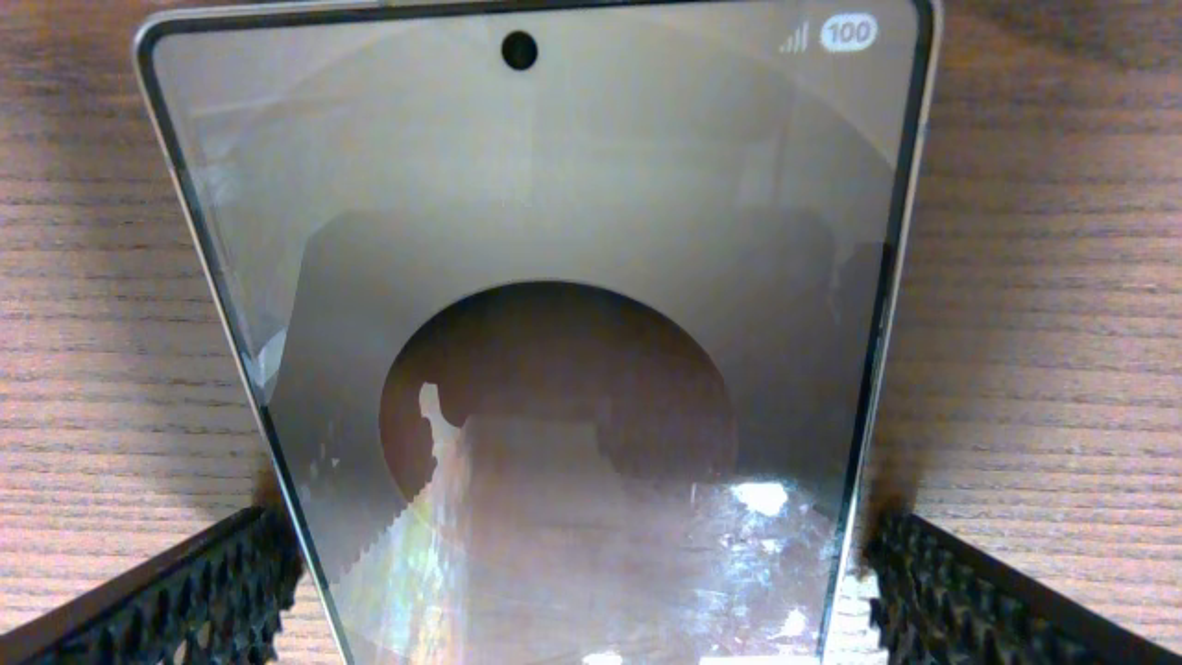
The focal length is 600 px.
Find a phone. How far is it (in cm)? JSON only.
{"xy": [547, 205], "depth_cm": 7.1}
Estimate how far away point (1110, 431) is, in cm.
8.4
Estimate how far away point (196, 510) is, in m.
0.095
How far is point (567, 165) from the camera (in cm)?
6.9
